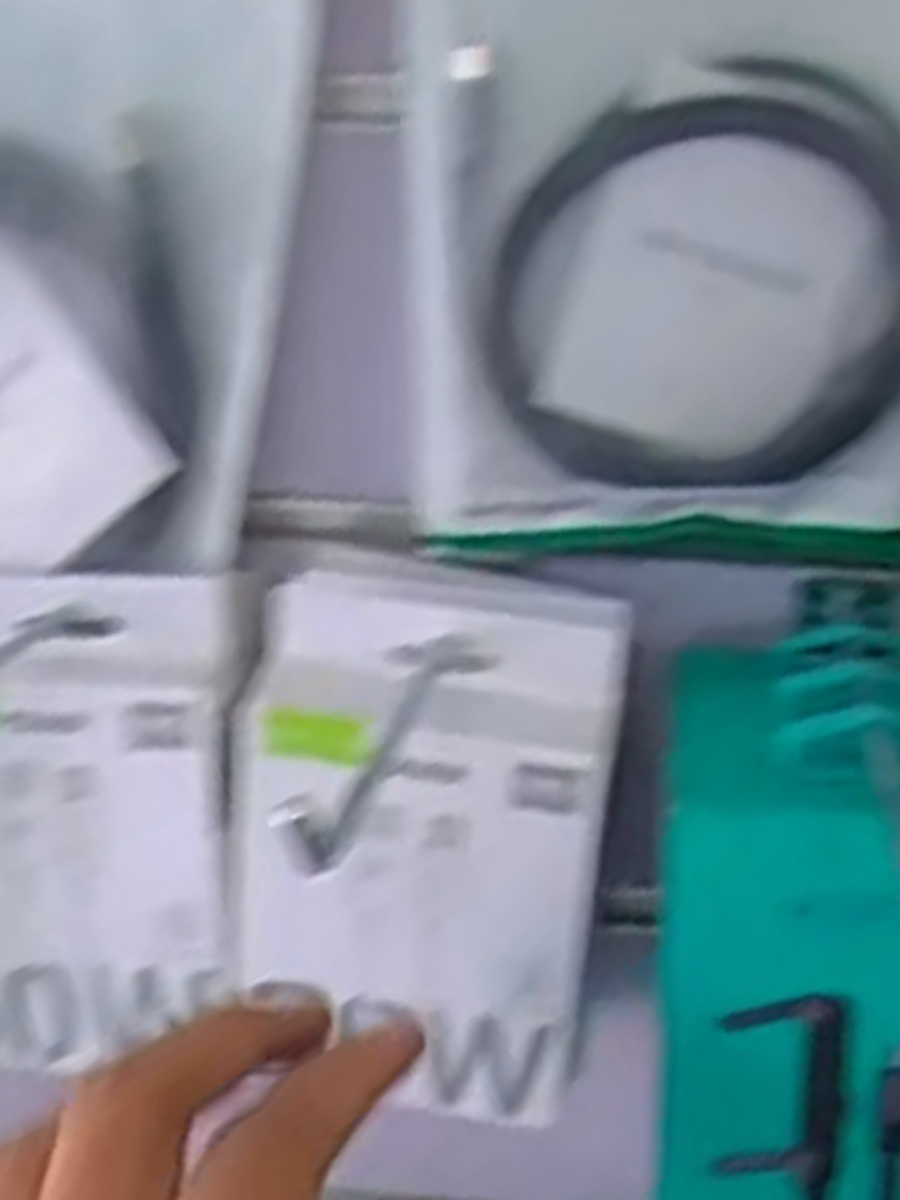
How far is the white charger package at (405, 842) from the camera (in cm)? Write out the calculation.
Edges: (429, 566), (429, 1112)
Physical span ≈ 12.9 cm
Apparent span = 1112 − 566 = 546 px
Focal length ≈ 1830 px
Distance = focal length × physical span ÷ apparent span = 1830 × 12.9 ÷ 546 = 43.2 cm
